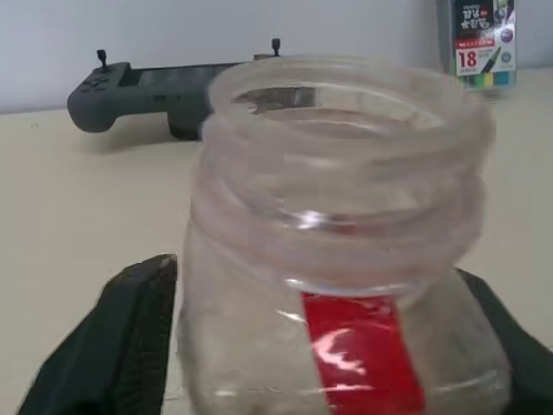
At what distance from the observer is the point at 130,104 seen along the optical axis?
1.254 ft

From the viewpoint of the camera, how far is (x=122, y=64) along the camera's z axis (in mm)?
426

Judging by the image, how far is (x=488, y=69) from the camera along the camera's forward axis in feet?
1.561

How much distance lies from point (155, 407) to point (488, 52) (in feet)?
1.660

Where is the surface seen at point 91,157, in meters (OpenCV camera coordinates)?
(-0.171, -0.047, 0.397)

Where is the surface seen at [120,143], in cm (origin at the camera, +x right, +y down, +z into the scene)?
(-15.1, -6.2, 41.7)

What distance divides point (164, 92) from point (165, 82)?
0.022 metres

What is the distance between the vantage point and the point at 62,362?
0.201 feet

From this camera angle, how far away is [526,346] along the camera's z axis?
71 millimetres

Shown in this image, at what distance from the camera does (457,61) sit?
18.57 inches

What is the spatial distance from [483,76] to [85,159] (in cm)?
41.0

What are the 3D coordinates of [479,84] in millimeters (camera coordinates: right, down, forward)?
(212, -128, 477)

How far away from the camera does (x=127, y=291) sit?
7.5 cm

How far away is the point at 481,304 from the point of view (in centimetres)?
7.6

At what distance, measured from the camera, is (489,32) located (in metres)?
0.472
